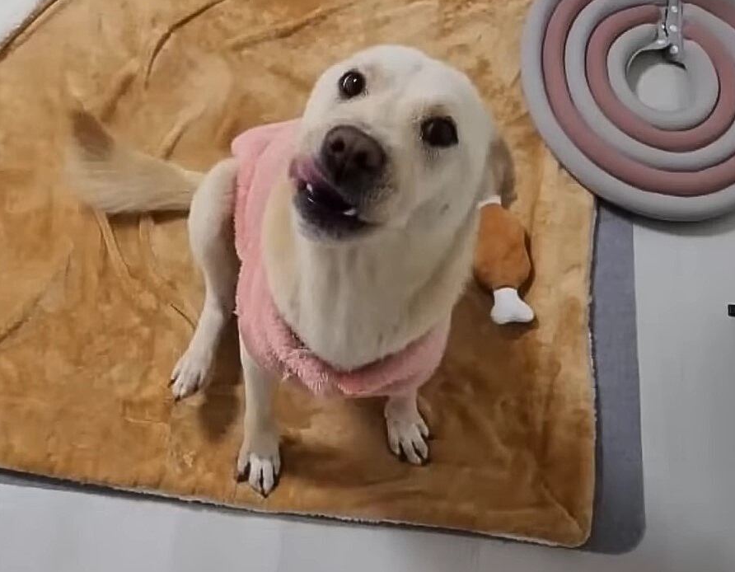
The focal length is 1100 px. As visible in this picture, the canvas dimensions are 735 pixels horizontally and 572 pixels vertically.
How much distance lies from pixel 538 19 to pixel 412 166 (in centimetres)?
87

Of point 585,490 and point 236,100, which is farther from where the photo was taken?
point 236,100

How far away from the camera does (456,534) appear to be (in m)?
1.47

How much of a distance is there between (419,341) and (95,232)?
2.03ft

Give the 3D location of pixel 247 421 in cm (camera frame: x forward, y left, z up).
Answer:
(143, 16, -18)

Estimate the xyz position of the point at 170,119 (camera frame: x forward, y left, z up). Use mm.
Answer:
(1752, 315, 266)

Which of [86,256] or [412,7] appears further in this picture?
[412,7]

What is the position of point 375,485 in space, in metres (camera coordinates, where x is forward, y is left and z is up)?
(1.49, -0.01, -0.27)

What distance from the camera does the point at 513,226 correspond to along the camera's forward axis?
166 centimetres

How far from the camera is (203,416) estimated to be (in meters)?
1.52

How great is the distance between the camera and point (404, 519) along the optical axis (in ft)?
4.80

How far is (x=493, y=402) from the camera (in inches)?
61.6

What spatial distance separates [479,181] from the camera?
3.77ft

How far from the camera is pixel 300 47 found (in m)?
1.85

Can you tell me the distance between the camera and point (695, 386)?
5.27ft

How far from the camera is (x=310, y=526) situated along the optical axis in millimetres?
1470

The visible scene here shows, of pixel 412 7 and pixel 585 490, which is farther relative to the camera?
pixel 412 7

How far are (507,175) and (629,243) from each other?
1.88 ft

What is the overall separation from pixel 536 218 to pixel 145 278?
1.98ft

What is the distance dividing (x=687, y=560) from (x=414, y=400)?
42 centimetres

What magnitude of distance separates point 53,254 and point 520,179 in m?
0.73
